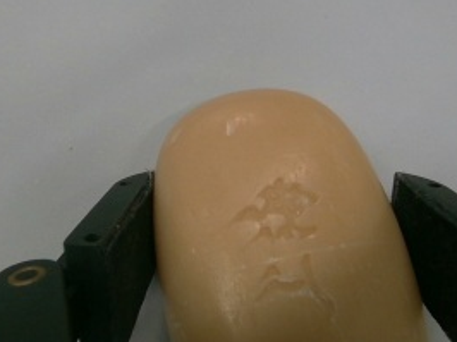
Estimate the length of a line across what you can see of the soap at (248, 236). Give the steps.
True span: about 5.1 cm
Opposite edges: (157, 236), (401, 236)
Apparent span = 401 - 157 = 244 px
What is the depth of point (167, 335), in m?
0.096
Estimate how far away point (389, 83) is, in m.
0.122
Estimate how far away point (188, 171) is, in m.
0.080
